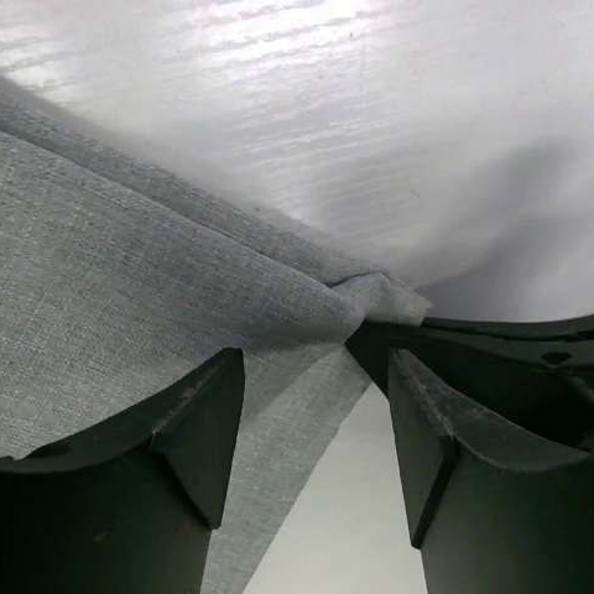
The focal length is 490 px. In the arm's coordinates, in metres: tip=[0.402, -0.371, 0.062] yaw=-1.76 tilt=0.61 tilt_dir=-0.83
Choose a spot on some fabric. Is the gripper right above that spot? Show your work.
Fabric: at (95, 275)
Spot straight below the gripper: (282, 313)
Offset right in the picture ≈ -0.059 m
Offset up in the picture ≈ 0.021 m
Picture right, in the arm's axes = (cos(yaw), sin(yaw)) = (cos(-1.76), sin(-1.76)) = (-0.188, -0.982)
Picture up, in the arm's axes = (-sin(yaw), cos(yaw)) = (0.982, -0.188)
Move = offset right · picture right + offset up · picture up = -0.059 · (-0.188, -0.982) + 0.021 · (0.982, -0.188) = (0.032, 0.054) m
Target = tip + move = (0.402, -0.371) + (0.032, 0.054) = (0.434, -0.317) m
Length of the move = √(0.032² + 0.054²) = 0.063 m
Lined up (within 0.02 m)? 0.063 ≥ 0.02, so no
